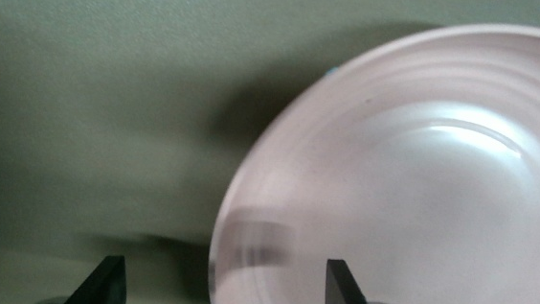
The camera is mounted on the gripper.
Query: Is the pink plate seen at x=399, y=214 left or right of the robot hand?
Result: Pretty sure it's right.
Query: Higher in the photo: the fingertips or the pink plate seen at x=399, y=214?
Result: The pink plate seen at x=399, y=214 is higher in the photo.
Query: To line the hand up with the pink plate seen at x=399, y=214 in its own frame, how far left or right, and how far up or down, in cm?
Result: It's 7.9 cm to the right and 2.9 cm up.
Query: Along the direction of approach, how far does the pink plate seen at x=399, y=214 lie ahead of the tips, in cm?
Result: Something like 0.7 cm.
